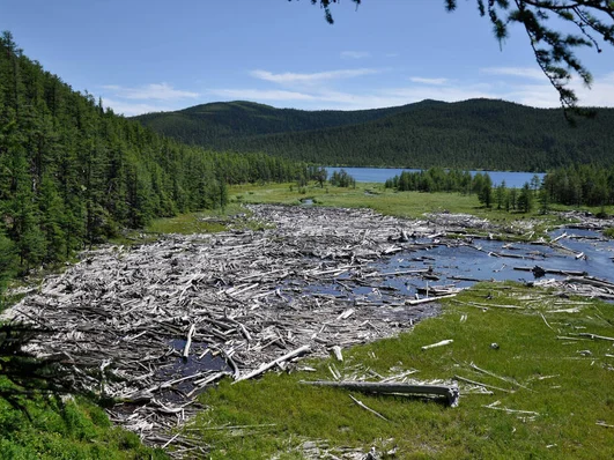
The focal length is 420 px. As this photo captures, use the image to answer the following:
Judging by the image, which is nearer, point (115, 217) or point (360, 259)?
point (360, 259)

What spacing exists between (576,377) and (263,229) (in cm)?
4871

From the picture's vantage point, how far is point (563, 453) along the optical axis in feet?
45.3

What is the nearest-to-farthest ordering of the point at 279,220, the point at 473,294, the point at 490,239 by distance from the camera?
the point at 473,294 < the point at 490,239 < the point at 279,220

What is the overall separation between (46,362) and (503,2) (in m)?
6.85

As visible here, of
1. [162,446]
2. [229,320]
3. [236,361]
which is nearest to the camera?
[162,446]

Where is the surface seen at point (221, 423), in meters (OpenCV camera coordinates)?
(-3.18, 7.21, 15.50)

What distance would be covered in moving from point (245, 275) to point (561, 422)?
1008 inches

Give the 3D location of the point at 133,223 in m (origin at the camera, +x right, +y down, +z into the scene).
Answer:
(-26.33, -0.95, 63.23)

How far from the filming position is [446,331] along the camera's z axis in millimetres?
24955

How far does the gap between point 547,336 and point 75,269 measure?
3718cm

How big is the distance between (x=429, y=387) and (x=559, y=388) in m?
5.97

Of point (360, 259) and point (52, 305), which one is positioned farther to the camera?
point (360, 259)

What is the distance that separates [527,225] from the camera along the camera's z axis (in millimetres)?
71568

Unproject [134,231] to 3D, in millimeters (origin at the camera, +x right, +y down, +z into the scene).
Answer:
(-24538, 258, 59318)

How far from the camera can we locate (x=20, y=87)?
58.2 meters

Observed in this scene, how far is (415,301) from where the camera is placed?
3102cm

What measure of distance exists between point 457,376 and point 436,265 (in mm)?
25533

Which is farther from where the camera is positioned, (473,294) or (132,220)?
(132,220)

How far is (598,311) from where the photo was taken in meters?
28.6

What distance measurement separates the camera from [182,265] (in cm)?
3899

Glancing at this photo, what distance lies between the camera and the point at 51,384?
12.7 feet

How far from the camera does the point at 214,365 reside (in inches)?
814
